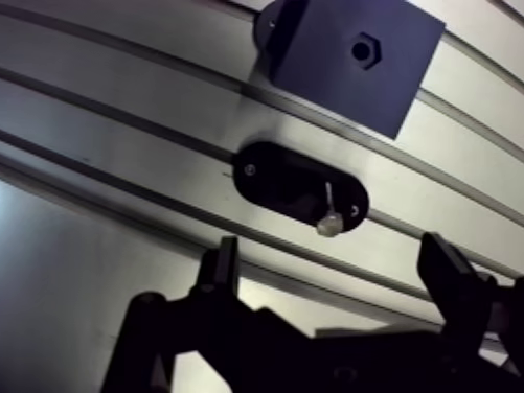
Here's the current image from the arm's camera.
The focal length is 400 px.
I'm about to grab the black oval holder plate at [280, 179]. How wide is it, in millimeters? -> Around 44 millimeters.
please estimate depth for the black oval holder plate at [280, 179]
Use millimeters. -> Around 283 millimeters.
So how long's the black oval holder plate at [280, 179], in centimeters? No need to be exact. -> Around 10 centimeters.
